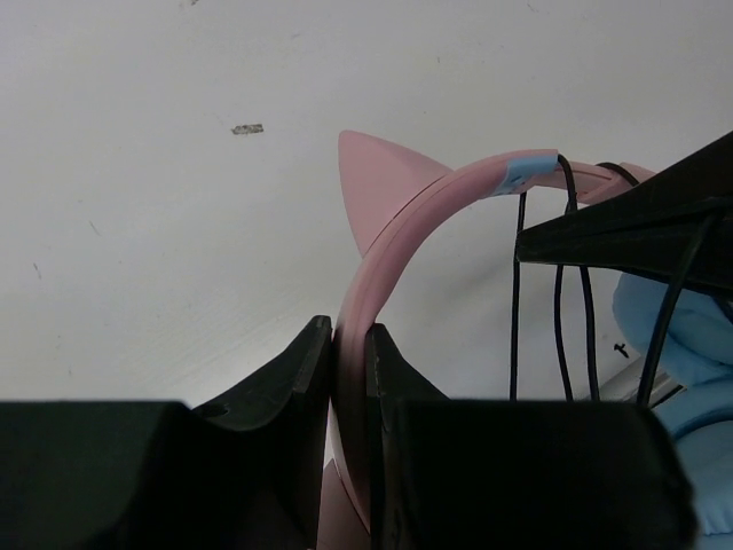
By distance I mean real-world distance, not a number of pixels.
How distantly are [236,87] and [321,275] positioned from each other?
0.215 m

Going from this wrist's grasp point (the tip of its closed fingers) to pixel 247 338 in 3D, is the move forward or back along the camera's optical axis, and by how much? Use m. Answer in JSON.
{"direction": "forward", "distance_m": 0.250}

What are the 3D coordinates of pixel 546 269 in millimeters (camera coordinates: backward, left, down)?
(-407, -164, -8)

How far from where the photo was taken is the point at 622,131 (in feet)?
1.425

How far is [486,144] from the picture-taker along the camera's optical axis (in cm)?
43.4

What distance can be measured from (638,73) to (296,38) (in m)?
0.349

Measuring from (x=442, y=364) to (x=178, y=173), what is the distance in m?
0.308

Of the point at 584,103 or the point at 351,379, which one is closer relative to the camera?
the point at 351,379

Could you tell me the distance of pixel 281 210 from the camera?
1.391ft

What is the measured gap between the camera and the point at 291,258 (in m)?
0.414

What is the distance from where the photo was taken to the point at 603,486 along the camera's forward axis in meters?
0.030

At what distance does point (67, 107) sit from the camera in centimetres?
45.1

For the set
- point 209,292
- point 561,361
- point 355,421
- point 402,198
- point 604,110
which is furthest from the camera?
point 604,110

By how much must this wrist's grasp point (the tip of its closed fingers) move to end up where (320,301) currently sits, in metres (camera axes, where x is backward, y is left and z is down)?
(-0.256, 0.036, 0.004)

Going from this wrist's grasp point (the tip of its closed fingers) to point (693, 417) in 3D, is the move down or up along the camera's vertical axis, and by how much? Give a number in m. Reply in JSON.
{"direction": "down", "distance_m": 0.040}

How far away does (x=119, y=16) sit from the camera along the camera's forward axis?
18.59 inches

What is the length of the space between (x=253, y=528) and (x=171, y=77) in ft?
1.633

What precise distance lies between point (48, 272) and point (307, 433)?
1.421 feet

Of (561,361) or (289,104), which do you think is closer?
(561,361)

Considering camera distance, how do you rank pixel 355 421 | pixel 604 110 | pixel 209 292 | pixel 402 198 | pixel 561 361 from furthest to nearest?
pixel 604 110 > pixel 209 292 > pixel 561 361 > pixel 402 198 > pixel 355 421

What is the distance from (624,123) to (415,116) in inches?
8.08

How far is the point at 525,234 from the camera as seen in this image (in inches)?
5.93

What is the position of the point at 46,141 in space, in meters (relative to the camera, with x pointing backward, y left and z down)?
(-0.444, 0.319, -0.137)

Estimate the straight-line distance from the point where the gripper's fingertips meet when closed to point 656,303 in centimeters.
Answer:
12.9

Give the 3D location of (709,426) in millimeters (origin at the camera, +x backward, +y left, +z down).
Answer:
(-176, -136, 58)

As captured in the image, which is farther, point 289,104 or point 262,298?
point 289,104

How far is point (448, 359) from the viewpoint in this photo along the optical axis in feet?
1.287
